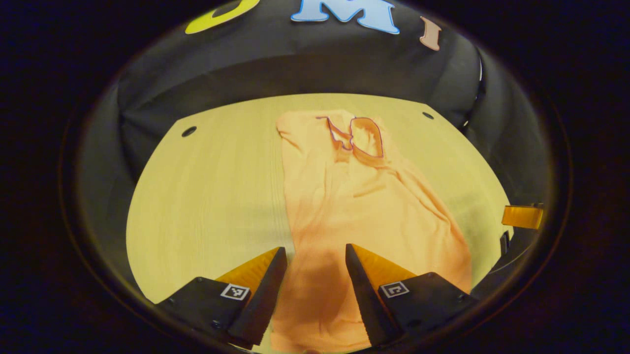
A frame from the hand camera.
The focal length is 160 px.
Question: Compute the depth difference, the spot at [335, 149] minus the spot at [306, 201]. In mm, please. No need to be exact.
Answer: 69

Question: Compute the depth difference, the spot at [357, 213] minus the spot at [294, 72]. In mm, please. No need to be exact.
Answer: -207

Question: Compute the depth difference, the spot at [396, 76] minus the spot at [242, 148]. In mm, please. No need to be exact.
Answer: 121

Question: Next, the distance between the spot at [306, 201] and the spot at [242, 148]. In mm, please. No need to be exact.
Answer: 195

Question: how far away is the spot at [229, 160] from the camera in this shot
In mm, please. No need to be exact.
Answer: 281

